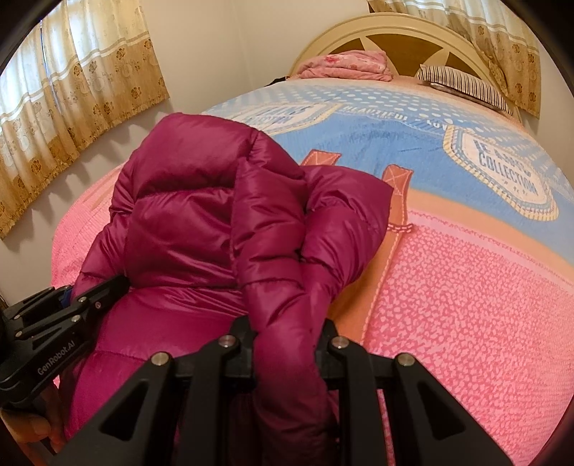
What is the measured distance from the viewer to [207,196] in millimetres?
116

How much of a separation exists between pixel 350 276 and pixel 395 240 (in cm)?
10.9

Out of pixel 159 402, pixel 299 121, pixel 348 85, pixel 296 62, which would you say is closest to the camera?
pixel 159 402

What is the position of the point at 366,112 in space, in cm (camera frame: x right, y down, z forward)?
(20.7, -31.9, 43.2)

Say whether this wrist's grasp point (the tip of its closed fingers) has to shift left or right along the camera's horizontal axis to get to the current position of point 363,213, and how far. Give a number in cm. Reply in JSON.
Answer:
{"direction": "right", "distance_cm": 4.5}

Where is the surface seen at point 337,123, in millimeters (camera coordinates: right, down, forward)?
(115, -247, 387)

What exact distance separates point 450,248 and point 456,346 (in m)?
0.10

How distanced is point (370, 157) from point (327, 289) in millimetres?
273

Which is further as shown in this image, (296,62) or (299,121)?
(296,62)

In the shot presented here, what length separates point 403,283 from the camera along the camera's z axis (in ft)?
0.51

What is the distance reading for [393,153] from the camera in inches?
11.44

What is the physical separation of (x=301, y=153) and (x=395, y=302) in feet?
0.84

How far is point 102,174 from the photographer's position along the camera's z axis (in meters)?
1.03

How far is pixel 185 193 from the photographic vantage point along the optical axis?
0.12m

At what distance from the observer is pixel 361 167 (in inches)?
10.77

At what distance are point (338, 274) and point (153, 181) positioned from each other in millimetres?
119

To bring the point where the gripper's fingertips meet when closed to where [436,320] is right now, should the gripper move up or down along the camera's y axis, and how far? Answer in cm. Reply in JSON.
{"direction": "down", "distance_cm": 2.0}

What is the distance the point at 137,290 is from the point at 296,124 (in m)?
0.42

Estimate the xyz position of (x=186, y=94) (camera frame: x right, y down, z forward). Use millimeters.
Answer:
(-739, -1171, 1303)

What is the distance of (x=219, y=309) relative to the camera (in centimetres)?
11.3

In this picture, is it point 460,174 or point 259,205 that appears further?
point 460,174

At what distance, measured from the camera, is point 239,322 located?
0.09m

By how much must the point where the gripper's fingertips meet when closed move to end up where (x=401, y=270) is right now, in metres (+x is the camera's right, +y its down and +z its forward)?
(0.100, -0.015, 0.034)

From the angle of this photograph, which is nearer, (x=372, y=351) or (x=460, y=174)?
(x=372, y=351)

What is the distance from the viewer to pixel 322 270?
0.310 ft

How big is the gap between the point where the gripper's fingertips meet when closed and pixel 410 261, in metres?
0.12

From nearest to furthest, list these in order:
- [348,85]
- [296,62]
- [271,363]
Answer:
1. [271,363]
2. [348,85]
3. [296,62]
